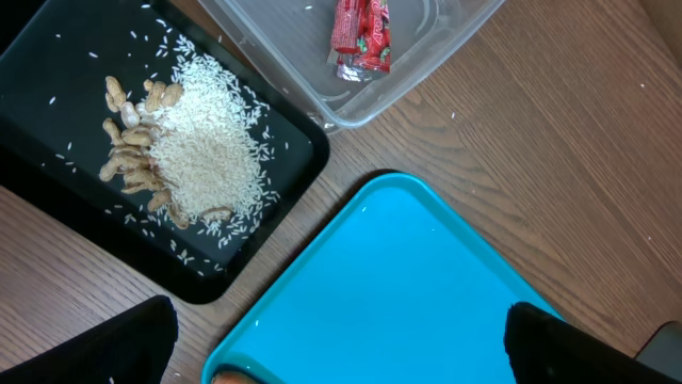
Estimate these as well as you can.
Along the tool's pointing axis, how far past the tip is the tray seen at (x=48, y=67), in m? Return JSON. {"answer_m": 0.23}
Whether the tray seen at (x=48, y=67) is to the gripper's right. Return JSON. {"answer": false}
